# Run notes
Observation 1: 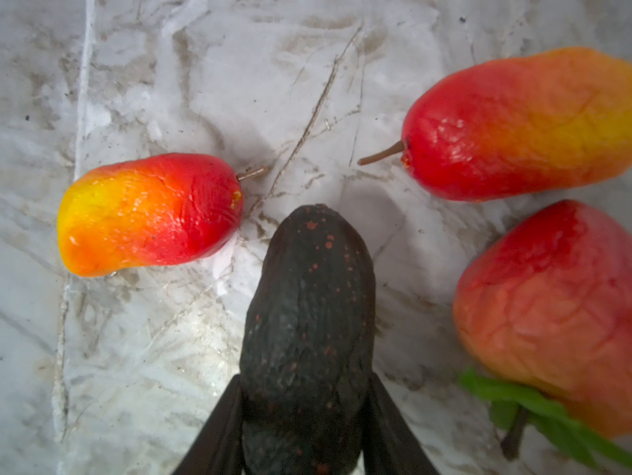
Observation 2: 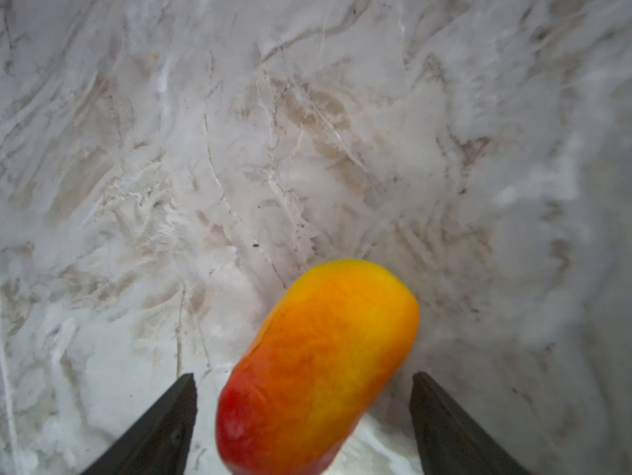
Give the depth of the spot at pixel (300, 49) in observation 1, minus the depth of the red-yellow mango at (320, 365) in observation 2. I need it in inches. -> 2.3 inches.
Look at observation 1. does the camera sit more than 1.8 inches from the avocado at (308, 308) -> Yes.
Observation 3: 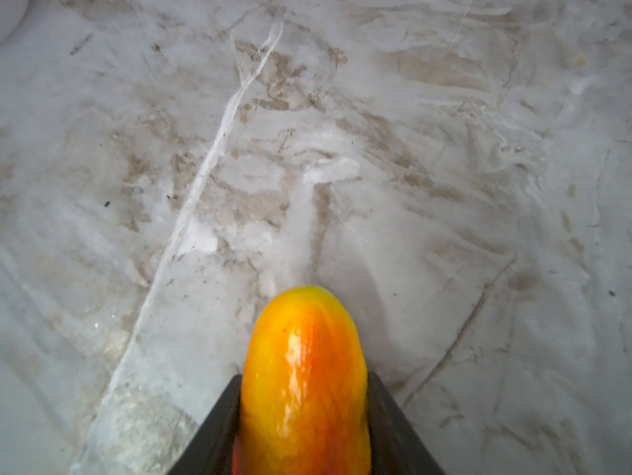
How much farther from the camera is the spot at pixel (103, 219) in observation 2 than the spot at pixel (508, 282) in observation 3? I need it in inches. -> 1.2 inches.
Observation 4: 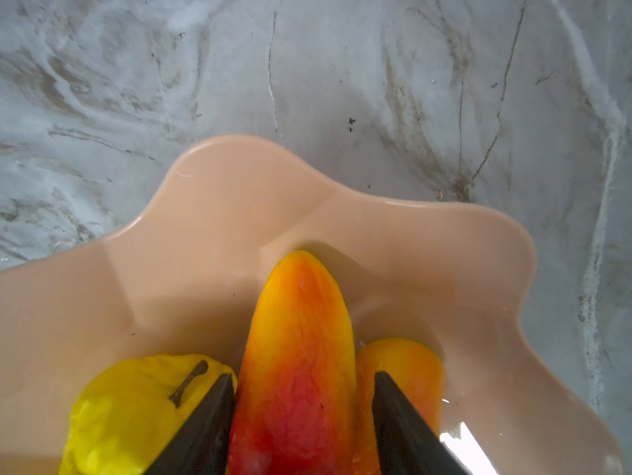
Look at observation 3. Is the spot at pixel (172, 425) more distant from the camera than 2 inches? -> Yes.
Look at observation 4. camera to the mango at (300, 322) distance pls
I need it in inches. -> 3.7 inches.
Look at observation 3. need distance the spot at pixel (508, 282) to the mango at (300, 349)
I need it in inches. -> 4.3 inches.
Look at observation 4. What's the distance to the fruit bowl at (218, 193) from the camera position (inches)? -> 3.5 inches.
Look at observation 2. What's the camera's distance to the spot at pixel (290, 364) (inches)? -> 3.1 inches.
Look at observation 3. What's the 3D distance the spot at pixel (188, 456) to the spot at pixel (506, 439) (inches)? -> 4.8 inches.
